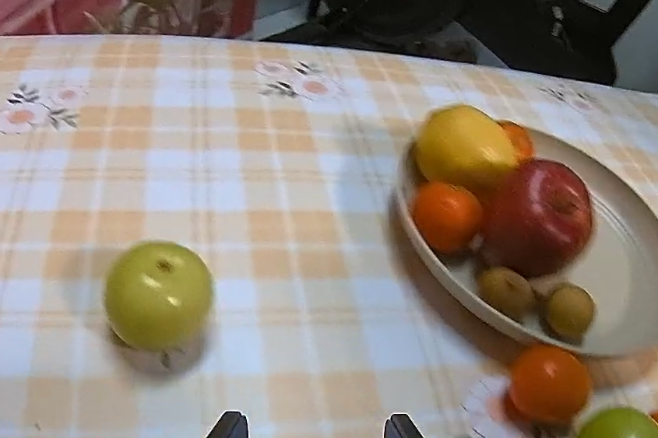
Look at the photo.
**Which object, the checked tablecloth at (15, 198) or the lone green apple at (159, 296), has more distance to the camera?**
checked tablecloth

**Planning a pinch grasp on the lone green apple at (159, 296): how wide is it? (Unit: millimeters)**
46

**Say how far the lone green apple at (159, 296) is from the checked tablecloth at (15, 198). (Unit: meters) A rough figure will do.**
0.14

